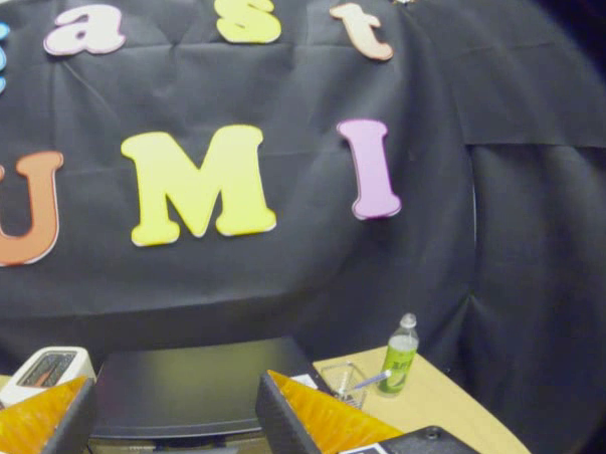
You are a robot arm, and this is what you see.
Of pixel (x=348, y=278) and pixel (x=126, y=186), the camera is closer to pixel (x=126, y=186).
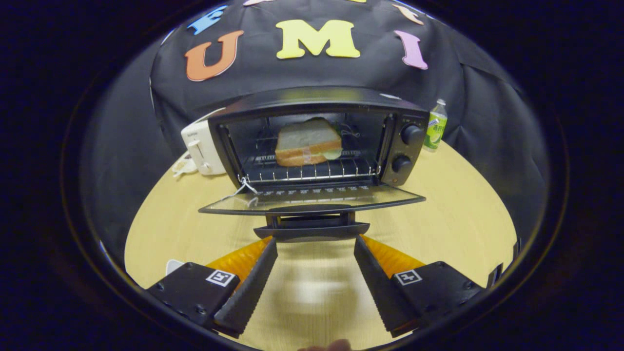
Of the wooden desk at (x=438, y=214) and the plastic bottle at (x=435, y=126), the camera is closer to the wooden desk.
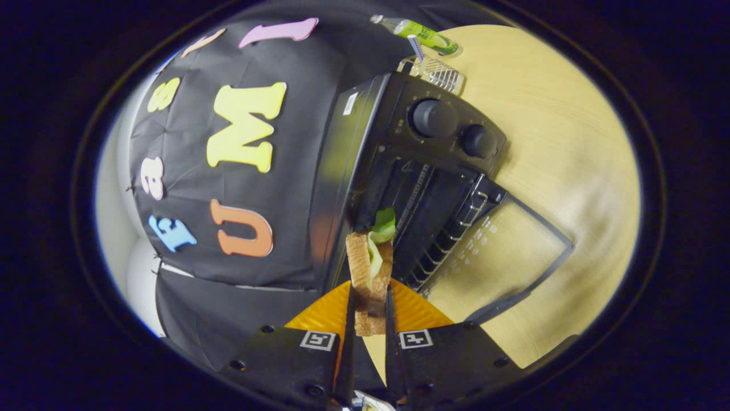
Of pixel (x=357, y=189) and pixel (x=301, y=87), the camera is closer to pixel (x=357, y=189).
